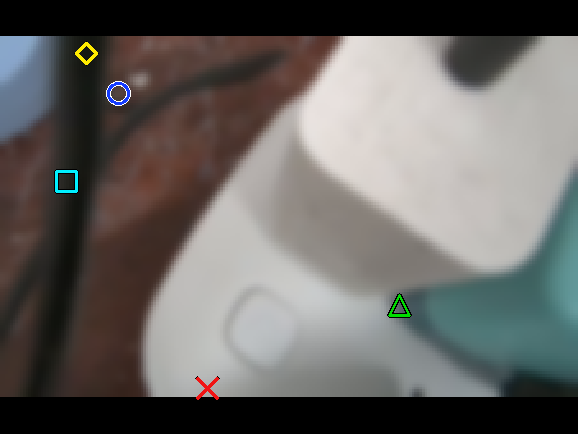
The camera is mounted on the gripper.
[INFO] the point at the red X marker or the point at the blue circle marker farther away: The point at the blue circle marker.
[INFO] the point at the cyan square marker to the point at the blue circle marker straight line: 3.2 cm.
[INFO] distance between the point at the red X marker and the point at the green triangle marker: 5.0 cm.
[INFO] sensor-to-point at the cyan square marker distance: 13.0 cm.
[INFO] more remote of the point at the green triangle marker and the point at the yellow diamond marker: The point at the yellow diamond marker.
